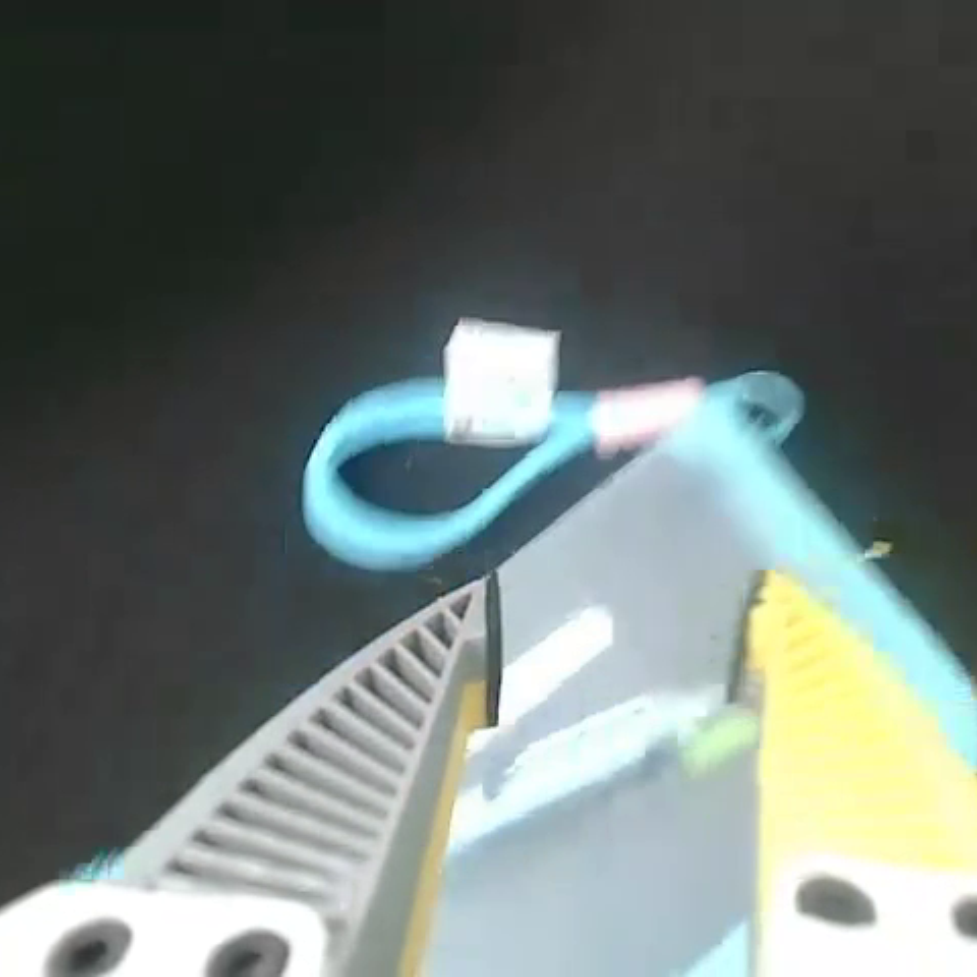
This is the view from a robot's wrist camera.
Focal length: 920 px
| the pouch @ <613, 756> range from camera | 26 centimetres. |
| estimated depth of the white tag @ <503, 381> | 30 centimetres. |
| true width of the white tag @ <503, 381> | 4 centimetres. |
